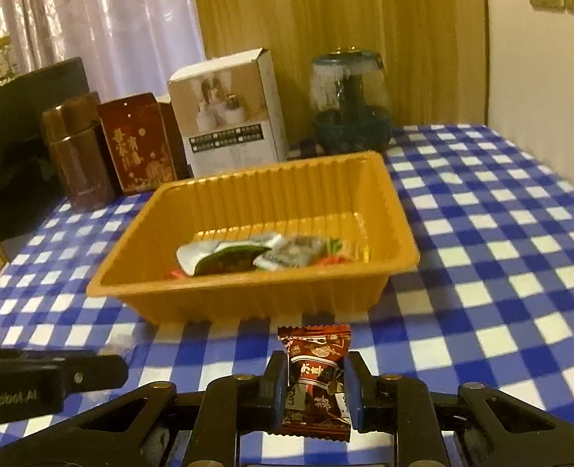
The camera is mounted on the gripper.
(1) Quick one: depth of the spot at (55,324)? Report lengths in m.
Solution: 0.361 m.
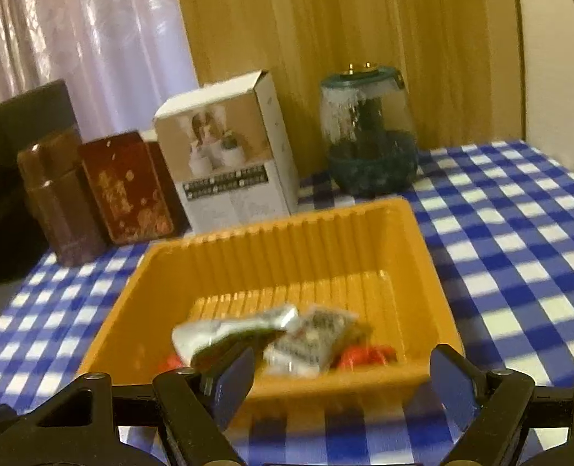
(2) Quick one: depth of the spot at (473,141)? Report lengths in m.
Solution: 0.623 m.
